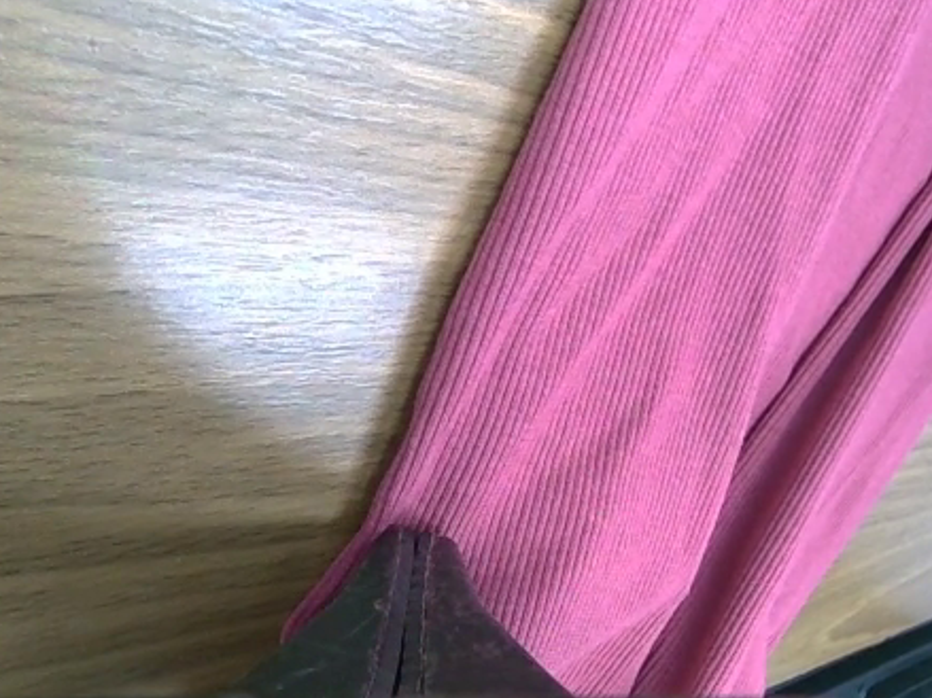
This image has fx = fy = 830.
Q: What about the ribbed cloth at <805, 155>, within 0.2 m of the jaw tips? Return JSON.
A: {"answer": true}
